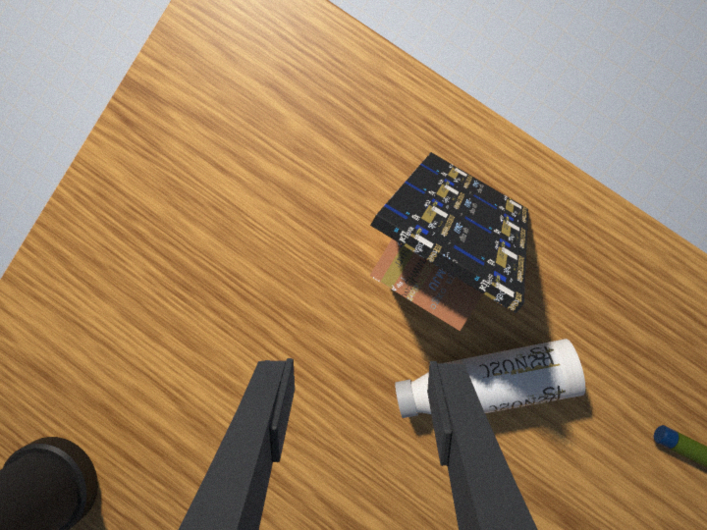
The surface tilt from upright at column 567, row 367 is 72 deg.
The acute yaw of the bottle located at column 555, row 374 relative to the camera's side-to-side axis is 13 deg.
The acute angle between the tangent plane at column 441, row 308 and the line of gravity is 90 deg.
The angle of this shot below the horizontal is 83 deg.
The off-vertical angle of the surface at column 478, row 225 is 25 deg.
